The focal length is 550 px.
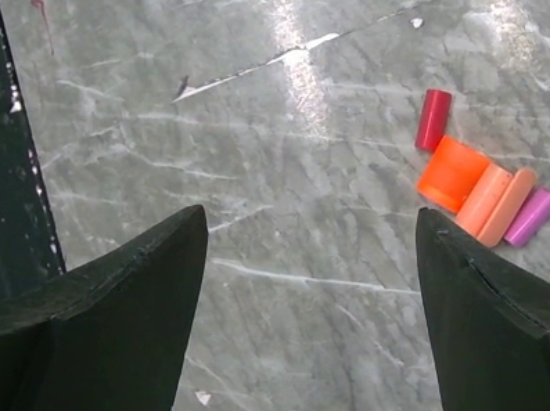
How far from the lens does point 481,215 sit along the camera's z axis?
9.66 inches

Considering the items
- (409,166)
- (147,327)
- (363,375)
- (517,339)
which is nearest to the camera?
(517,339)

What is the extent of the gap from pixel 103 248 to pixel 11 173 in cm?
8.4

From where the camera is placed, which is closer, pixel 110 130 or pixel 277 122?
pixel 277 122

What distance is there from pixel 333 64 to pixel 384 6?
4.0 cm

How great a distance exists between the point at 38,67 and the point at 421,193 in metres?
0.258

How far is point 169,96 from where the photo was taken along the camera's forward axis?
0.326 m

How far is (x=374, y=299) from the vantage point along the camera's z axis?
0.290m

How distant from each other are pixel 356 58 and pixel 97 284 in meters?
0.218

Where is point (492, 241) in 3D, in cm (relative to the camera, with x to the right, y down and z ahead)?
(10.2, 1.7, 24.9)

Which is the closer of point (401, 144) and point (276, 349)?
point (401, 144)

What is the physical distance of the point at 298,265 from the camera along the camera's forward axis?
1.000 ft

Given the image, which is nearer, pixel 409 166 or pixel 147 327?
pixel 147 327

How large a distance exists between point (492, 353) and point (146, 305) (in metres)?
0.063

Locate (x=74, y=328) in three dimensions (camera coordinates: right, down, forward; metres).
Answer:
(-0.028, 0.017, 0.080)

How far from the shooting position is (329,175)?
0.293 meters

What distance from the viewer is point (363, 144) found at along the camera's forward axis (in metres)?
0.284

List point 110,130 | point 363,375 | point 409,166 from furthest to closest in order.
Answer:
point 110,130
point 363,375
point 409,166

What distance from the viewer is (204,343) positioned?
13.07 inches

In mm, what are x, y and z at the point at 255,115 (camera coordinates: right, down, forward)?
(-11, -51, 306)

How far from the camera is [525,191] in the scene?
0.794ft

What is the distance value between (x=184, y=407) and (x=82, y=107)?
0.636 feet

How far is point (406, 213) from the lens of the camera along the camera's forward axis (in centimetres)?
27.9
